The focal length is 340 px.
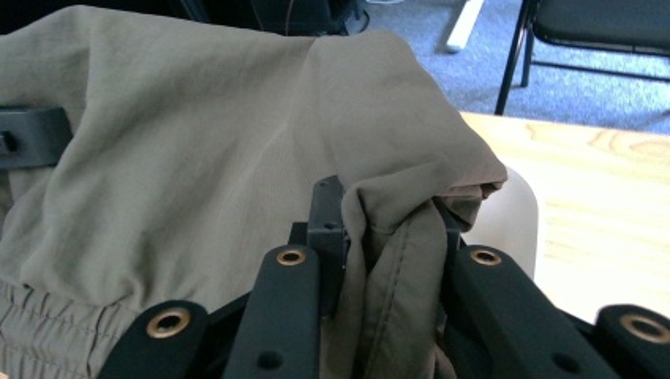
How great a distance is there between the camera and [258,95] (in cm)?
14.8

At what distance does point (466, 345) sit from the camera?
0.215 feet

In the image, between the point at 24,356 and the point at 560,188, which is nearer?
the point at 24,356

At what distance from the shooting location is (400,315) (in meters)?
0.070

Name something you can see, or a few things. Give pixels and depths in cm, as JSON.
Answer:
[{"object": "garment", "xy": [198, 142], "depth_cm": 15.1}]

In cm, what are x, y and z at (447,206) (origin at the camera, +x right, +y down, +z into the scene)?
(3.0, 0.4, 8.9)

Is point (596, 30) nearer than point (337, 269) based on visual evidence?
No

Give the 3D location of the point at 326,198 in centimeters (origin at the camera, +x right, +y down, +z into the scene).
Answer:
(-0.2, 0.2, 9.0)

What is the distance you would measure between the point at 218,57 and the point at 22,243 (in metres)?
0.119

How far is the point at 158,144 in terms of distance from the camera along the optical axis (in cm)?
14.6

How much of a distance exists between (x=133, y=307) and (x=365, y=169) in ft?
0.343

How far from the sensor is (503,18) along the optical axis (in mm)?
1463

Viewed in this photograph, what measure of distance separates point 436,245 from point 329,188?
0.107 ft

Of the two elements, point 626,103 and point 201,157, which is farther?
point 626,103

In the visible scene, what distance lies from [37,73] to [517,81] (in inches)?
53.39

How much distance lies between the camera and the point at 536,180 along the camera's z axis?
0.288m

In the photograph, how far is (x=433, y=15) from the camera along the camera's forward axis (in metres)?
1.599

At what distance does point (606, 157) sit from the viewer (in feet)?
0.939
